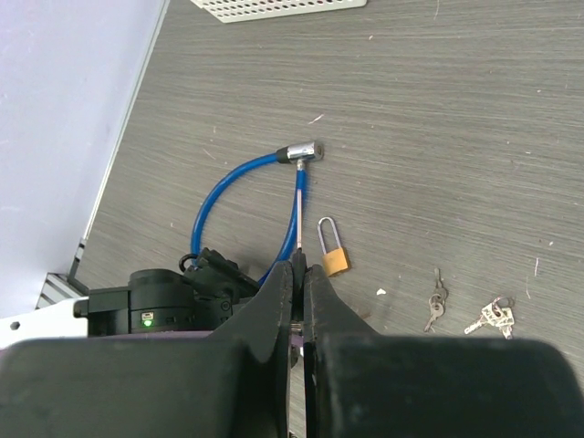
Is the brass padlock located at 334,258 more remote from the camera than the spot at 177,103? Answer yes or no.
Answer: no
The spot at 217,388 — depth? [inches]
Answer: approximately 1.3 in
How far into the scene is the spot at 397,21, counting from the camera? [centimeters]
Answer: approximately 48.8 cm
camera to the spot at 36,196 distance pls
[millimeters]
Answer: approximately 769 mm
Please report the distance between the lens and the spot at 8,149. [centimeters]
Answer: approximately 71.5 cm
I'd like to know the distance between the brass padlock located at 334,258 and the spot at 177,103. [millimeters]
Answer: approximately 425 mm
